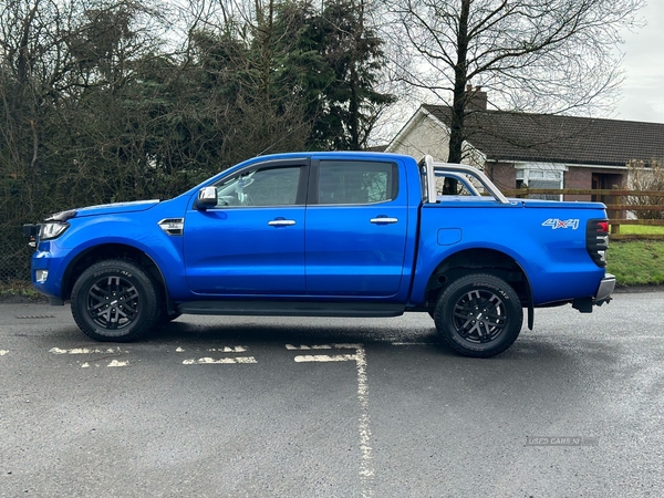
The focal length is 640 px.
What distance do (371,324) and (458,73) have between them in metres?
9.16

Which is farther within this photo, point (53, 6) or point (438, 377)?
point (53, 6)

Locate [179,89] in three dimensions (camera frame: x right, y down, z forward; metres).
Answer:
(-2.97, -3.12, 12.48)

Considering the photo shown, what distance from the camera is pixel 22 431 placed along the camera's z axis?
404 cm

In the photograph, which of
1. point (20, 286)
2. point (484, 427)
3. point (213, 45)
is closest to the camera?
point (484, 427)

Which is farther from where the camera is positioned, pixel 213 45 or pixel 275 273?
pixel 213 45

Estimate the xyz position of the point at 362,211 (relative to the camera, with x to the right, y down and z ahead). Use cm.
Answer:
(29, -35, 600)

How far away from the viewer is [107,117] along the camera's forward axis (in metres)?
11.0

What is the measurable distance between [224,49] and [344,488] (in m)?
11.9

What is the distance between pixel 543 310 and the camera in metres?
9.16

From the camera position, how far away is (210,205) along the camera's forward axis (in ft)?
20.0

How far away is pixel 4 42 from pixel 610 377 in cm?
1033

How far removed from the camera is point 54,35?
1090 centimetres

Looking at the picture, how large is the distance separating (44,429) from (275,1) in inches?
486

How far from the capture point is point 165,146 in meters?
11.4

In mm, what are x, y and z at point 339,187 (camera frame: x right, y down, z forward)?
(70, -596, 6195)

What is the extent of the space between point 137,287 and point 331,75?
41.1ft

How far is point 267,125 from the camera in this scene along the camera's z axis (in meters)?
11.6

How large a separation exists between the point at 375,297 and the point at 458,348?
900 millimetres

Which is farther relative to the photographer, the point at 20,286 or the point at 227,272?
the point at 20,286

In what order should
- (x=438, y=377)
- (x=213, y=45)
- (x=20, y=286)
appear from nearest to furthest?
(x=438, y=377)
(x=20, y=286)
(x=213, y=45)

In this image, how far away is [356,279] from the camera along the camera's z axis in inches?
235

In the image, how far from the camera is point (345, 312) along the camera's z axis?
234 inches
